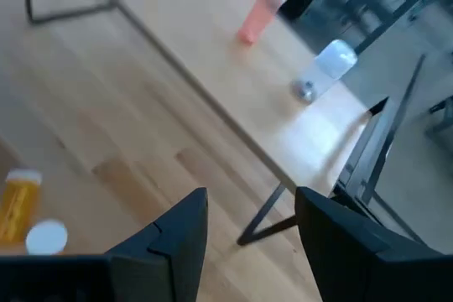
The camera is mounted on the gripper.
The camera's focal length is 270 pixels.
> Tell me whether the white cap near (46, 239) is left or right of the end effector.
left
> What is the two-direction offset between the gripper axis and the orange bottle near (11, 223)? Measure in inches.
8.2 to the left / 3.6 down
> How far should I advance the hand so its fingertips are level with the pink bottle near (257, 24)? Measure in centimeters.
22.0
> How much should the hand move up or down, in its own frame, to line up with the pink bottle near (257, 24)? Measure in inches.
3.2 up
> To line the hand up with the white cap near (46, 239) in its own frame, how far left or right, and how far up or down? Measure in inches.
6.0 to the left / 3.1 down
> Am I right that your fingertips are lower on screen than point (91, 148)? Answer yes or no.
Yes
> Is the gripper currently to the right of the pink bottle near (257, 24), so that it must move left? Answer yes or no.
No
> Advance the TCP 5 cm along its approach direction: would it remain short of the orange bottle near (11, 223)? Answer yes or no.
Yes
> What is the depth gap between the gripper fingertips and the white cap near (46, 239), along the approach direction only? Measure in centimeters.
7.3
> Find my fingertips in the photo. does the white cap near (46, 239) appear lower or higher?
Lower
